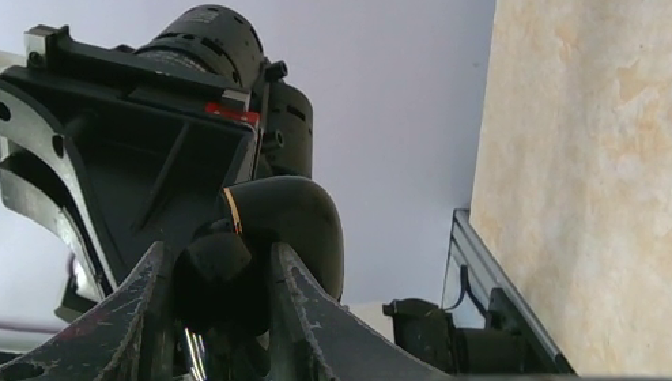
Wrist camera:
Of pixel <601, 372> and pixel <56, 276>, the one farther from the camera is pixel <56, 276>.
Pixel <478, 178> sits 81.3 centimetres from the camera.
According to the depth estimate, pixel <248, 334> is 13.8 centimetres from the camera.
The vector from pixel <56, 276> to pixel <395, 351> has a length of 95.8 centimetres.
